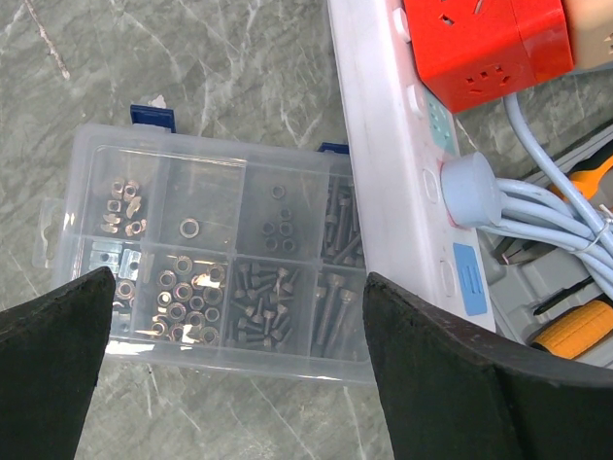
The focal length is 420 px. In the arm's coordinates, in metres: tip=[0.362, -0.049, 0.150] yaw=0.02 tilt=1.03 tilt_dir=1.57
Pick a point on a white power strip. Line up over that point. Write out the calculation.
White power strip: pixel (421, 251)
Spot straight below the gripper: (240, 282)
Error right in the image ≈ 0.073 m
Error up in the image ≈ 0.013 m
Image right, in the arm's axes = (cos(yaw), sin(yaw)) = (cos(0.02), sin(0.02)) = (1.000, 0.020)
Image up, in the arm's axes = (-sin(yaw), cos(yaw)) = (-0.020, 1.000)
Move = error right · image right + error up · image up = 0.073 · (1.000, 0.020) + 0.013 · (-0.020, 1.000) = (0.073, 0.014) m
New position = tip + move = (0.362, -0.049) + (0.073, 0.014) = (0.435, -0.035) m
Distance to move = √(0.073² + 0.014²) = 0.074 m
Lined up before moving (within 0.02 m)? 0.074 ≥ 0.02, so no
